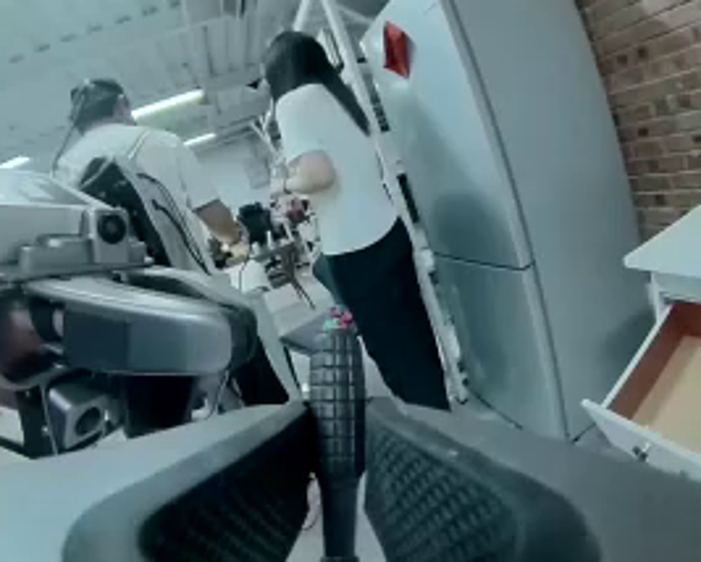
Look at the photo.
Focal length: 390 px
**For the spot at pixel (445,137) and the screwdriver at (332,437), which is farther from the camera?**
the spot at pixel (445,137)

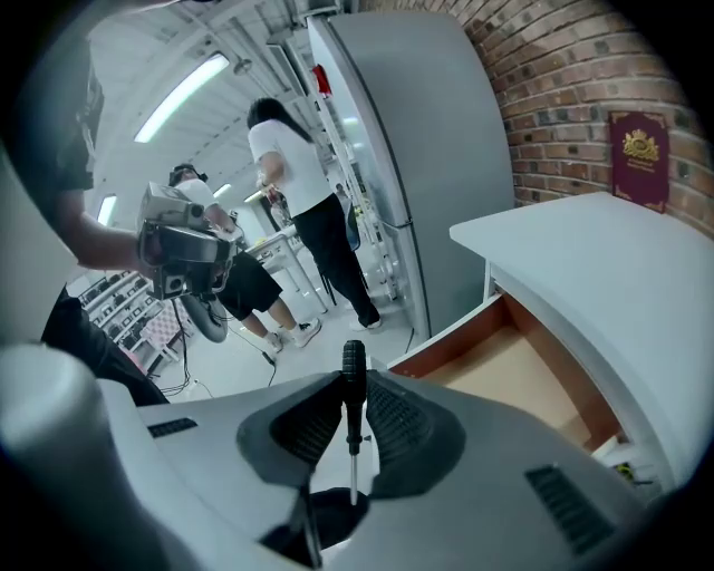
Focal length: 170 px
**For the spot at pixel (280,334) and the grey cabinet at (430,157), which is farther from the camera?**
the spot at pixel (280,334)

